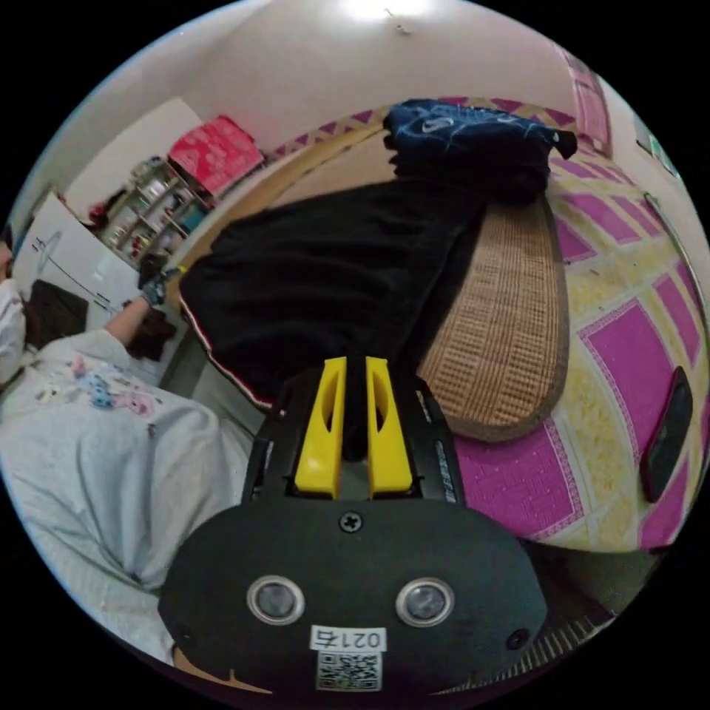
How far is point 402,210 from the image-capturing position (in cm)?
31.3

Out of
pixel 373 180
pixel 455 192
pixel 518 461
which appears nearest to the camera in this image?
pixel 518 461

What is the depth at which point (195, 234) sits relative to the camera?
137.2cm

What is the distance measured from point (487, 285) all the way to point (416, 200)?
238mm

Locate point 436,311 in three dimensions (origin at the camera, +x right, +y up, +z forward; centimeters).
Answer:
(8.9, 5.5, 22.3)

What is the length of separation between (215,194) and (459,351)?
2.92 metres

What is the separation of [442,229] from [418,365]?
215 mm

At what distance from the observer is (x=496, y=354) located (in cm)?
17.9

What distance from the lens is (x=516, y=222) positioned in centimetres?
23.0

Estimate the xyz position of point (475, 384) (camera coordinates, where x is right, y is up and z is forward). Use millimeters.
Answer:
(111, -22, 177)

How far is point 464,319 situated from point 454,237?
0.14m

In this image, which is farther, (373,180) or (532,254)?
(373,180)

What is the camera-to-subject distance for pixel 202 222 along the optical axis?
1664mm

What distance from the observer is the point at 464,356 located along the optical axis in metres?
0.19

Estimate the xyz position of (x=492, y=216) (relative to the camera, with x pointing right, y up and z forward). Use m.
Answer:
(0.220, 0.236, 0.252)

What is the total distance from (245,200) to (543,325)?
156.1cm

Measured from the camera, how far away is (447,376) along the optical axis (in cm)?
19.2

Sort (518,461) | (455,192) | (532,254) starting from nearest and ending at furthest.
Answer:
1. (518,461)
2. (532,254)
3. (455,192)

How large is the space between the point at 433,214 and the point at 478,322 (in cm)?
21.7

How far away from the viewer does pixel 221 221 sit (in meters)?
0.96

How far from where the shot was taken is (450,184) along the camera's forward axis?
0.31 metres

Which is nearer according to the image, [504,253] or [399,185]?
[504,253]
